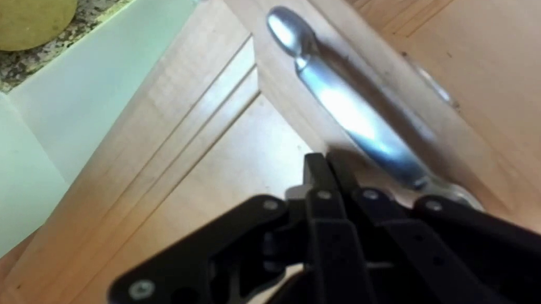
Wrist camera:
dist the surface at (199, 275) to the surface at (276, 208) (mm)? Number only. 37
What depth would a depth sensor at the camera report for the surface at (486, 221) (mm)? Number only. 114
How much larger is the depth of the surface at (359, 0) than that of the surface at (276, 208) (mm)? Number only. 236
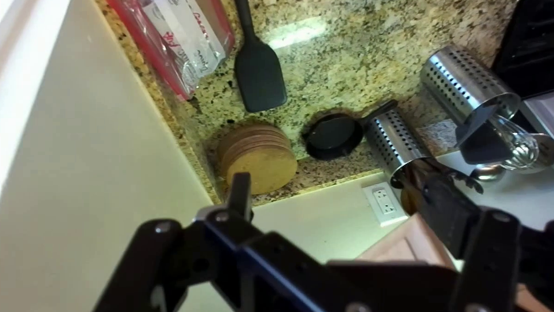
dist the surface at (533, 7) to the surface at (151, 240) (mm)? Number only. 911
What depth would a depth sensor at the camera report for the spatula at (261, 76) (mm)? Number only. 688
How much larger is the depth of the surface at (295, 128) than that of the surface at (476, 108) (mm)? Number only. 152
